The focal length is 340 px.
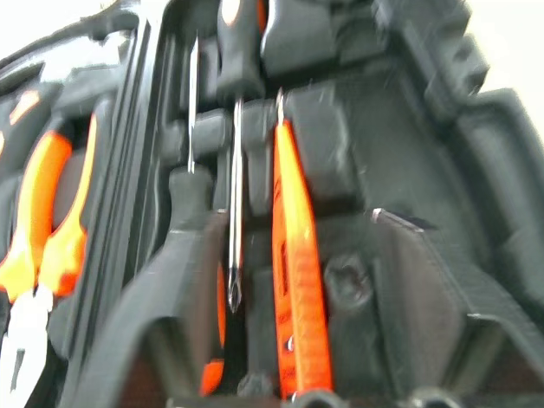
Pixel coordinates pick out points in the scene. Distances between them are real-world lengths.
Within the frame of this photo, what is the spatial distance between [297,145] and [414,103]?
1.92 inches

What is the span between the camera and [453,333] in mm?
66

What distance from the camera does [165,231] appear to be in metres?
0.130

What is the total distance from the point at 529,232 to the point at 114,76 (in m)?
0.194

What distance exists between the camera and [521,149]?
9.9 cm

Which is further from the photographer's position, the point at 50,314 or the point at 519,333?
the point at 50,314

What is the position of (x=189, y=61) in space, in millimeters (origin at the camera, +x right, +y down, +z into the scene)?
(-43, -75, 179)

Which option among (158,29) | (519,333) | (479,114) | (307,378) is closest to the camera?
(519,333)

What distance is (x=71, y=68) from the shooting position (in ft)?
0.678

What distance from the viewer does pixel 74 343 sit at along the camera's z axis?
0.113 m

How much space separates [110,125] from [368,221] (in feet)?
0.413

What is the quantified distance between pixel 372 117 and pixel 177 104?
0.301ft

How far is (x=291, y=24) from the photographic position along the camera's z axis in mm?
156

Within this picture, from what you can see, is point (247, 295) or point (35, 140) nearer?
point (247, 295)

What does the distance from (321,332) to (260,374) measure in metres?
0.026

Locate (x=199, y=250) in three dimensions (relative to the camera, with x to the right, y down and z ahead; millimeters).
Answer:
(-17, 11, 83)

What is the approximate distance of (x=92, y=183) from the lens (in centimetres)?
14.6

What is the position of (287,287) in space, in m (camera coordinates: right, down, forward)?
(0.005, 0.025, 0.102)

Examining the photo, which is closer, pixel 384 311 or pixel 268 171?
pixel 384 311

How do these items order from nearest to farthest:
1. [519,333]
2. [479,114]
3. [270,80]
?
[519,333] < [479,114] < [270,80]

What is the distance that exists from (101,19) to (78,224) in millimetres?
150

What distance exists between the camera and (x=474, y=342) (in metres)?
0.064

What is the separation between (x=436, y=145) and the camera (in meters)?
0.123
